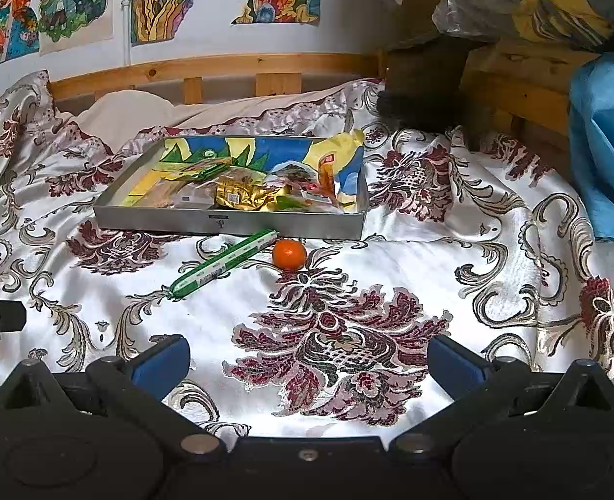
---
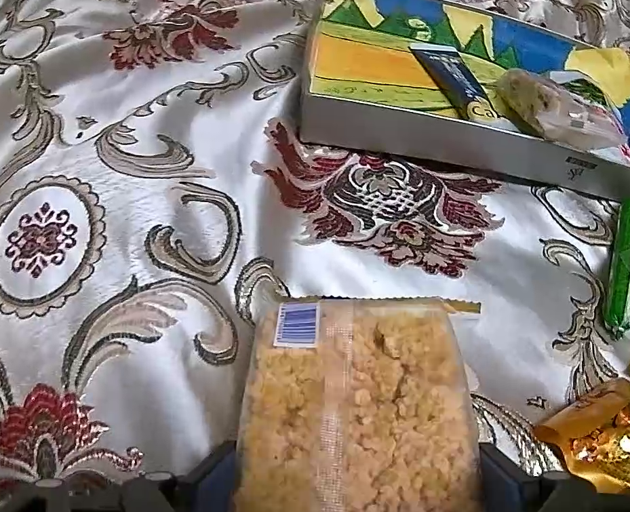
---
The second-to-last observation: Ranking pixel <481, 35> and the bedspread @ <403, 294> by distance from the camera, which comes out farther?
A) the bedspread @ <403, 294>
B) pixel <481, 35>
B
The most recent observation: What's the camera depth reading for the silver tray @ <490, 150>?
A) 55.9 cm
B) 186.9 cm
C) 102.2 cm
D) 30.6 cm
D
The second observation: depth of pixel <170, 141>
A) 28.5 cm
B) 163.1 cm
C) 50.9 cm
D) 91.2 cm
A
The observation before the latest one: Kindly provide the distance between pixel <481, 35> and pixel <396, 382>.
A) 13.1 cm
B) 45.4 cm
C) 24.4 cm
B
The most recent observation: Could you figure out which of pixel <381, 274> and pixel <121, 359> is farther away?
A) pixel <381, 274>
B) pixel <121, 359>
A
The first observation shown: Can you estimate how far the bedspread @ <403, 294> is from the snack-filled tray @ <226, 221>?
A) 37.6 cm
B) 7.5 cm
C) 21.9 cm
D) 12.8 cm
C
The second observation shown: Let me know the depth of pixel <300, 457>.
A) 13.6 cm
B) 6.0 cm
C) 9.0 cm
A
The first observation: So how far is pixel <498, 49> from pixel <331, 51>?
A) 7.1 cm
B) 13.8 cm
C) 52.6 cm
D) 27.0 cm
C
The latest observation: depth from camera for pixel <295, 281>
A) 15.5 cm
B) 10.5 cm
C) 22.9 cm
C
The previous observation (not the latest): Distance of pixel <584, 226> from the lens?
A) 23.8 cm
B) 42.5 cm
A
